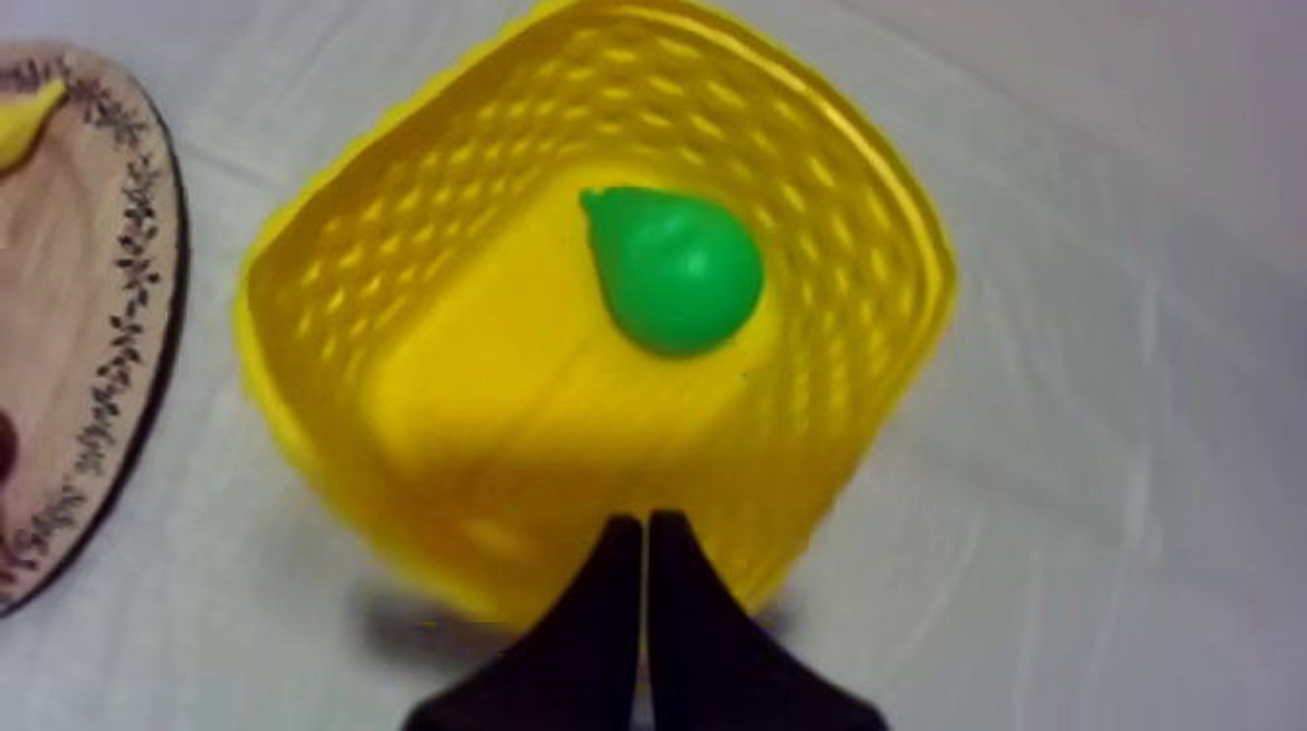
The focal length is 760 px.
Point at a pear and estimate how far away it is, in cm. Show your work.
Pixel: (677, 271)
Opposite edges: (663, 190), (696, 352)
Apparent size = √((696 − 663)² + (352 − 190)²) = 165 px
Actual size ≈ 6.4 cm
Depth = focal length × actual size / apparent size = 760 × 6.4 / 165 = 29.5 cm
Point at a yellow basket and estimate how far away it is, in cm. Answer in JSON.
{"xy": [333, 372], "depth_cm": 25.5}
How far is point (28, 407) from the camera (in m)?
0.24
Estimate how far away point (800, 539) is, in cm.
20.5
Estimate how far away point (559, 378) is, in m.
0.31
